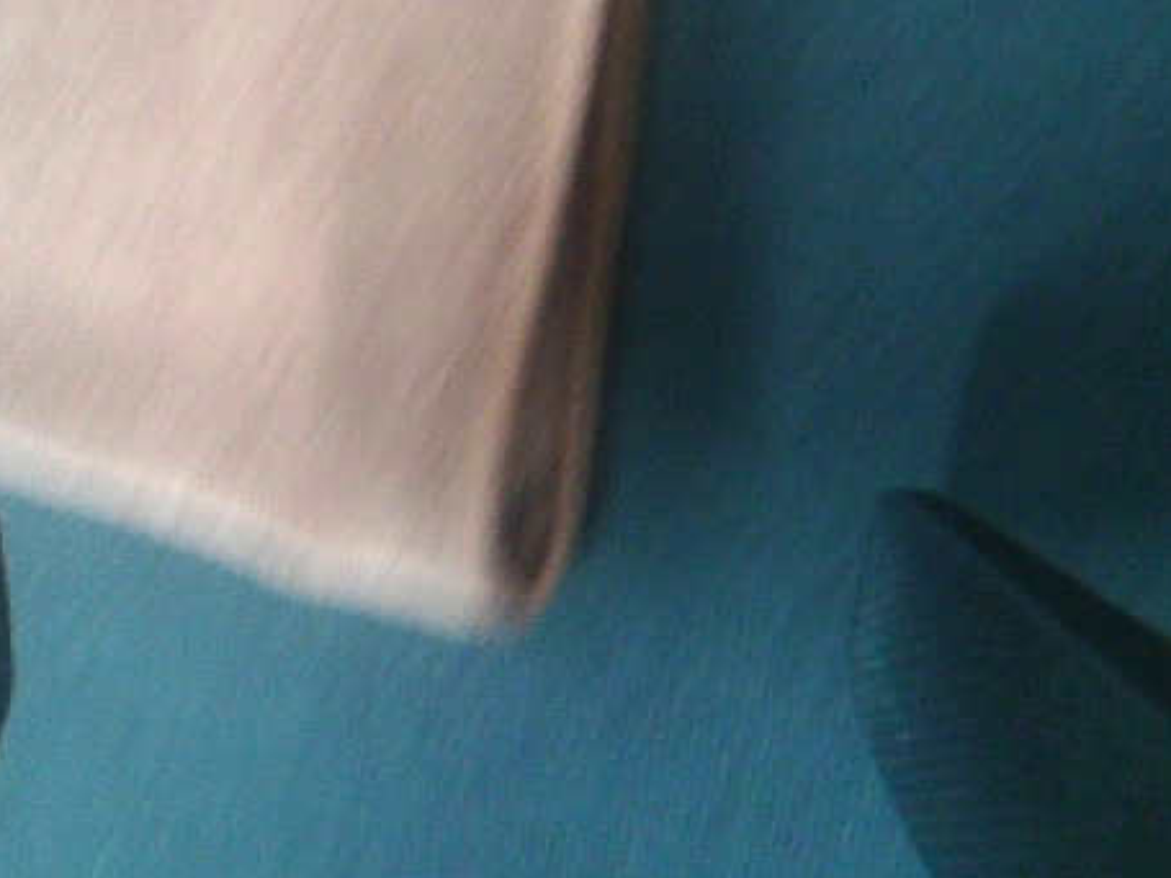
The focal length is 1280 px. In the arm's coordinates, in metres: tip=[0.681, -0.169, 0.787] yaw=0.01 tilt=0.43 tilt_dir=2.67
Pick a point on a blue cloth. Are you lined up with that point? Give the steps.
Blue cloth: at (940, 222)
Going straight down, the gripper lands at: (505, 506)
Error right in the picture ≈ 0.042 m
Error up in the picture ≈ 0.034 m
Picture right, in the arm's axes = (cos(yaw), sin(yaw)) = (cos(0.01), sin(0.01)) = (1.000, 0.010)
Picture up, in the arm's axes = (-sin(yaw), cos(yaw)) = (-0.010, 1.000)
Move = error right · picture right + error up · picture up = 0.042 · (1.000, 0.010) + 0.034 · (-0.010, 1.000) = (0.042, 0.034) m
New position = tip + move = (0.681, -0.169) + (0.042, 0.034) = (0.723, -0.135) m
Length of the move = √(0.042² + 0.034²) = 0.054 m
Lined up (within 0.02 m)? 0.054 ≥ 0.02, so no
